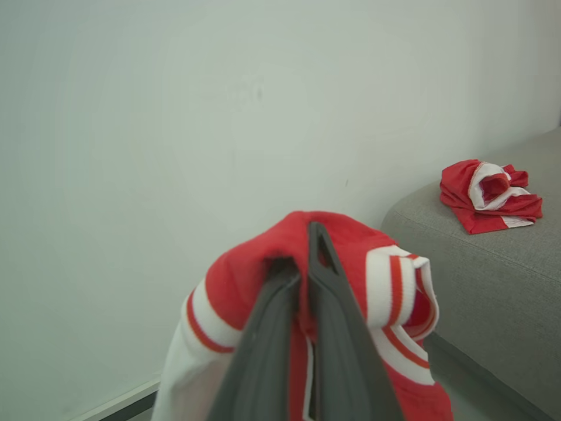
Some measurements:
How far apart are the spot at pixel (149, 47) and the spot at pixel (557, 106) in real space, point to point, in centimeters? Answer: roughly 154.7cm
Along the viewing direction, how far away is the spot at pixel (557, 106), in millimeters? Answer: The camera is 1091mm from the spot at pixel (557, 106).
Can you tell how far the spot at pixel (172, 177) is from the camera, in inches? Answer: Roughly 20.6in.
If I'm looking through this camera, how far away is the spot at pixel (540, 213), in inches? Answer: Around 17.1in.
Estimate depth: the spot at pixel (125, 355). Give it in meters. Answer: Roughly 0.576m.
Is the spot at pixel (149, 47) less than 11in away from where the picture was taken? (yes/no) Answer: No.
